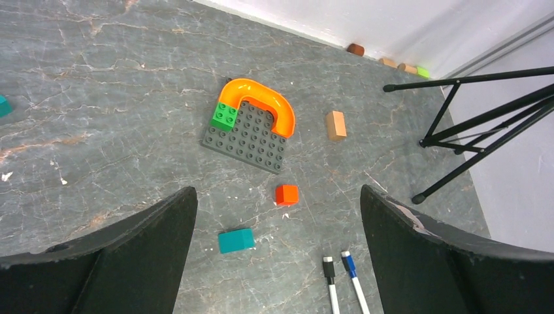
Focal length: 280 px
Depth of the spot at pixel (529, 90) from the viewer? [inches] 26.9
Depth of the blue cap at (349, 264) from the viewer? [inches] 17.5
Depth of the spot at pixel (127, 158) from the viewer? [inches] 13.7
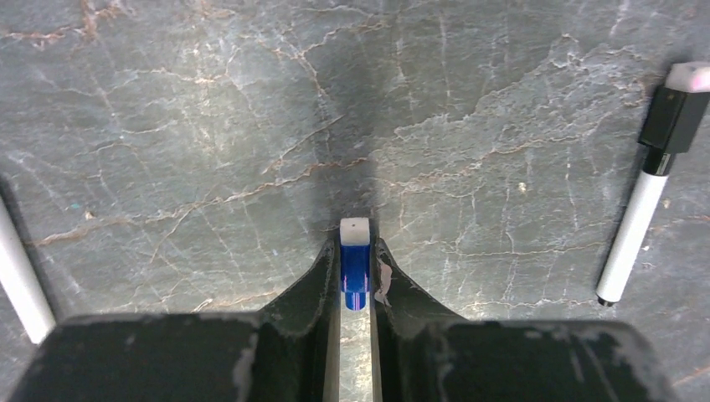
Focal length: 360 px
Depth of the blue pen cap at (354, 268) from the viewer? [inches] 5.5
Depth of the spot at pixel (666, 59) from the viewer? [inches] 5.2
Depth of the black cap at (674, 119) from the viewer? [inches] 5.1
